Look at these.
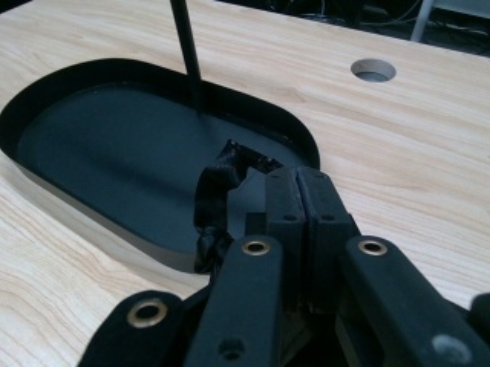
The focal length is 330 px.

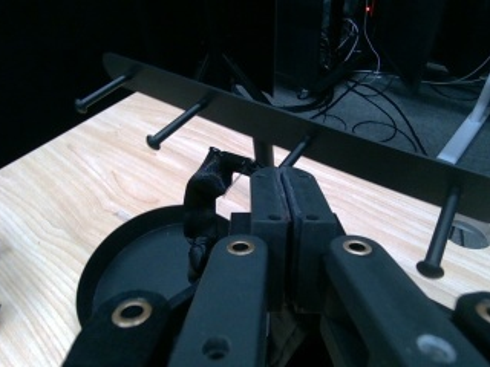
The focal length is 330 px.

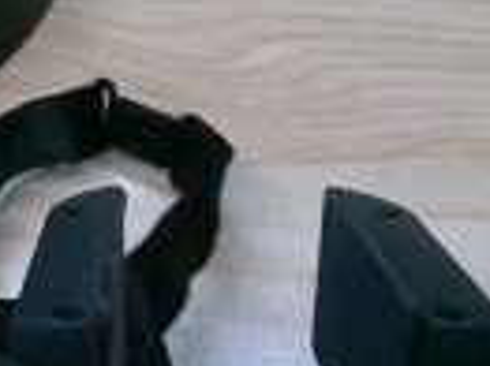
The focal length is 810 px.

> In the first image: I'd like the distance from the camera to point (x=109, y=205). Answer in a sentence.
From where the picture was taken, point (x=109, y=205) is about 0.265 metres away.
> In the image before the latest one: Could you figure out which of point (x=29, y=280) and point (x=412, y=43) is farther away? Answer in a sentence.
When point (x=29, y=280) and point (x=412, y=43) are compared by camera distance, the farther is point (x=412, y=43).
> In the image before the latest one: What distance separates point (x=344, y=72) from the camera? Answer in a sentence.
The camera is separated from point (x=344, y=72) by 1.650 metres.
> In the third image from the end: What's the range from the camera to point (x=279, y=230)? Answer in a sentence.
Along the camera's viewing axis, point (x=279, y=230) is 0.080 metres out.
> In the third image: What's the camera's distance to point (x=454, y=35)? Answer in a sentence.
The distance between the lens and point (x=454, y=35) is 0.198 metres.
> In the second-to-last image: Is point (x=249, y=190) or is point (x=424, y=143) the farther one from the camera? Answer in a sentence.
Of point (x=249, y=190) and point (x=424, y=143), the more remote from the camera is point (x=424, y=143).
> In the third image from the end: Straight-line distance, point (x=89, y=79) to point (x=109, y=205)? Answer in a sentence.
The segment joining point (x=89, y=79) and point (x=109, y=205) has a length of 0.175 metres.
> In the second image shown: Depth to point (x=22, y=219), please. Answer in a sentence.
From where the picture was taken, point (x=22, y=219) is about 0.402 metres away.
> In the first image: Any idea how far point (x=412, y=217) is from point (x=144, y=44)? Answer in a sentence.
The segment joining point (x=412, y=217) and point (x=144, y=44) has a length of 0.381 metres.
